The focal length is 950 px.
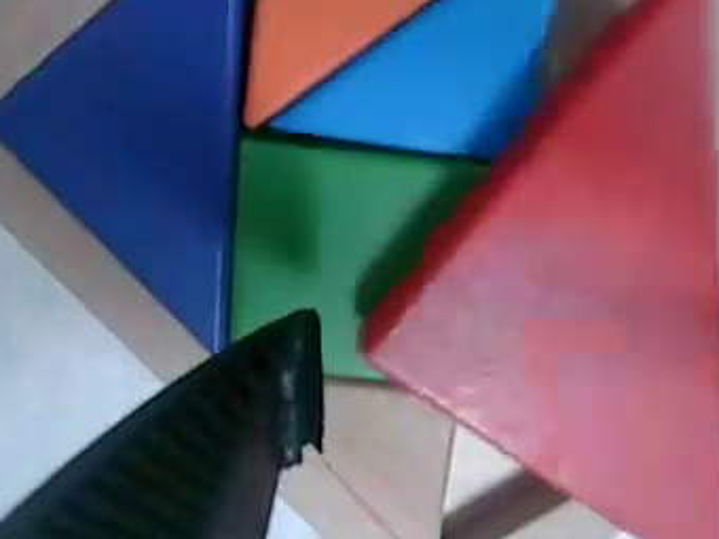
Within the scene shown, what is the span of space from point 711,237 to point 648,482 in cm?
3.5

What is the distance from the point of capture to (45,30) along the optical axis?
121mm

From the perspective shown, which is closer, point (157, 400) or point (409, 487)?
point (157, 400)

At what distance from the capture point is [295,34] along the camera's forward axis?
120 millimetres

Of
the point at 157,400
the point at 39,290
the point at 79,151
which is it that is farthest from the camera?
the point at 39,290

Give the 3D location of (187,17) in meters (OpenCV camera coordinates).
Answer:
(-0.022, -0.032, 0.119)

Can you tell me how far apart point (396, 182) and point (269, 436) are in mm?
37

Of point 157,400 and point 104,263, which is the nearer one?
point 157,400

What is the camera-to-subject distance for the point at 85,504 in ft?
0.303

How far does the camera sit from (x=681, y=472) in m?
0.131

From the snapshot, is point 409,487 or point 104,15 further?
point 409,487

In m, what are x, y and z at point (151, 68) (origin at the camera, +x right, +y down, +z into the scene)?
(-0.027, -0.026, 0.122)

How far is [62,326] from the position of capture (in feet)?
0.508

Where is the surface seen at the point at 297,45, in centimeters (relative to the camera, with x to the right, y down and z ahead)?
(-0.8, -2.9, 12.1)

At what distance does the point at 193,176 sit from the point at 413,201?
0.030 metres

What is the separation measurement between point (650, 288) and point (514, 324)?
18mm

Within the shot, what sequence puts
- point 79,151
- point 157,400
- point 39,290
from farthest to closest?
point 39,290 → point 79,151 → point 157,400

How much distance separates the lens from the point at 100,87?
12.3 cm

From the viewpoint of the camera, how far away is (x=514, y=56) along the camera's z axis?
119 mm

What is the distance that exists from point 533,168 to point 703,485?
0.051 metres

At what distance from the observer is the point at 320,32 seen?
0.120 m

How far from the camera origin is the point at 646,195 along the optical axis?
11.6 cm

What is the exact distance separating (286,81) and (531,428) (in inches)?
2.20
